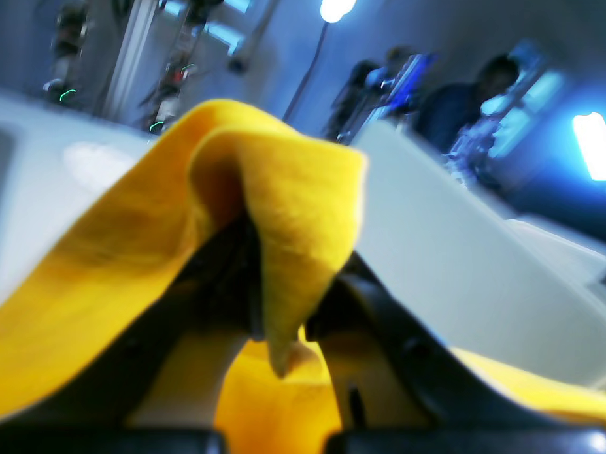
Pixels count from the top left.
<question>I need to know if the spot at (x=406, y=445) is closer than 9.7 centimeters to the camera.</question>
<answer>Yes</answer>
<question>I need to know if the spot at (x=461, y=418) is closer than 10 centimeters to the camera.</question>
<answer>Yes</answer>
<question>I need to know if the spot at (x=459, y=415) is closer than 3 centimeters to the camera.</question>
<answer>No</answer>
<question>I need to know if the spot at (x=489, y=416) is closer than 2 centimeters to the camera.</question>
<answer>No</answer>
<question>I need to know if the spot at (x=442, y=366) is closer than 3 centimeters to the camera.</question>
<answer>No</answer>
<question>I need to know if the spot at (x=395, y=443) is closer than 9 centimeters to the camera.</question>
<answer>Yes</answer>
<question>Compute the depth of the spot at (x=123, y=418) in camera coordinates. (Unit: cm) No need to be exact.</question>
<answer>5 centimeters</answer>
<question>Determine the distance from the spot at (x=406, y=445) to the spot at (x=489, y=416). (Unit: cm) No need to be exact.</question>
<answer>2 centimeters</answer>
